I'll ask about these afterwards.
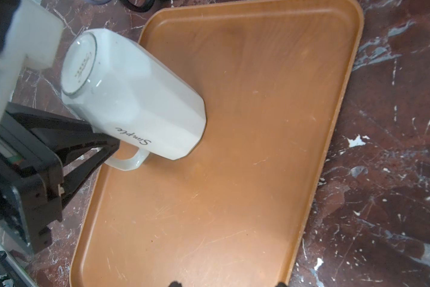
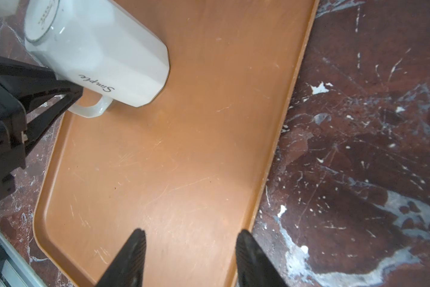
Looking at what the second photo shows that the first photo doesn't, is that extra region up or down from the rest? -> down
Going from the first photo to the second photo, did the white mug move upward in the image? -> yes
